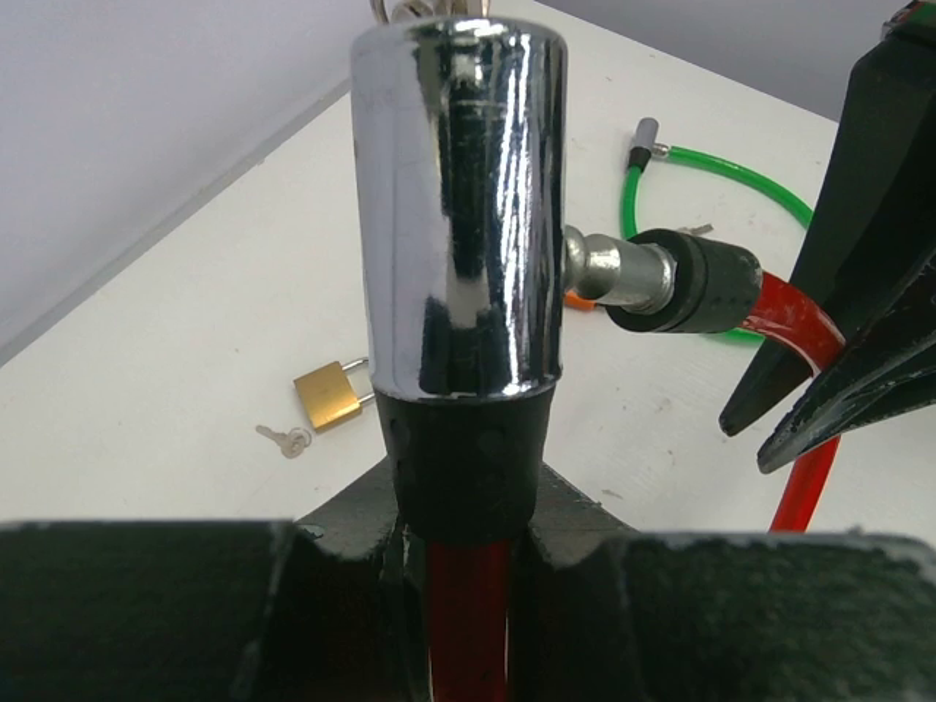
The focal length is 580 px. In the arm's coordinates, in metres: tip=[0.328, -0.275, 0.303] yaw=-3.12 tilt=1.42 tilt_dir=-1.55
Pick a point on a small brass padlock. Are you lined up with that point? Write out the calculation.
Small brass padlock: at (329, 398)
Spot straight below the gripper: (481, 595)
Gap right in the image ≈ -0.117 m
Gap up in the image ≈ 0.140 m
Image right, in the arm's axes = (cos(yaw), sin(yaw)) = (cos(-3.12), sin(-3.12)) = (-1.000, -0.022)
Image up, in the arm's axes = (-sin(yaw), cos(yaw)) = (0.022, -1.000)
Move = gap right * image right + gap up * image up = -0.117 * (-1.000, -0.022) + 0.140 * (0.022, -1.000) = (0.120, -0.137) m
New position = tip + move = (0.328, -0.275) + (0.120, -0.137) = (0.448, -0.412) m
Distance to move = sqrt(0.120^2 + (-0.137)^2) = 0.182 m
Lined up (within 0.02 m)? 0.182 >= 0.02, so no
